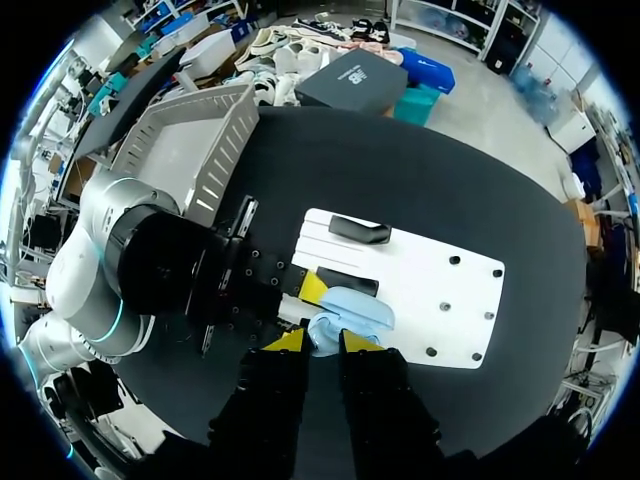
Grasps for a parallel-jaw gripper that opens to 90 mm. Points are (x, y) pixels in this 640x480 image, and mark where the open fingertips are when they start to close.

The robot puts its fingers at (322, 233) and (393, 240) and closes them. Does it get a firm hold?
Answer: Yes

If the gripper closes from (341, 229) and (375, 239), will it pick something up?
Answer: No

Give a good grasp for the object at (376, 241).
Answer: [[354, 251], [361, 217]]

